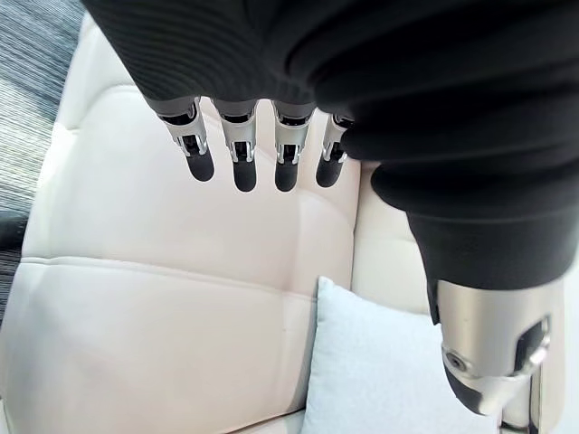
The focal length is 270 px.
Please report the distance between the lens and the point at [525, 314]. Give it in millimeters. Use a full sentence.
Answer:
The estimated depth of the point at [525, 314] from the camera is 61mm.
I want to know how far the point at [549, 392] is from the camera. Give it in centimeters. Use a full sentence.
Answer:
The z-distance from the camera to the point at [549, 392] is 58.6cm.
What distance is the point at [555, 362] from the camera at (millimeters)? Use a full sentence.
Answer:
The estimated depth of the point at [555, 362] from the camera is 591mm.
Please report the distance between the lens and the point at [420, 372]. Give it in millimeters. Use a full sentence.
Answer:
From where the picture was taken, the point at [420, 372] is about 498mm away.
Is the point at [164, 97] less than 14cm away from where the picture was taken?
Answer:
Yes.
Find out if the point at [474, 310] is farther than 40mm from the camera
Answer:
Yes.
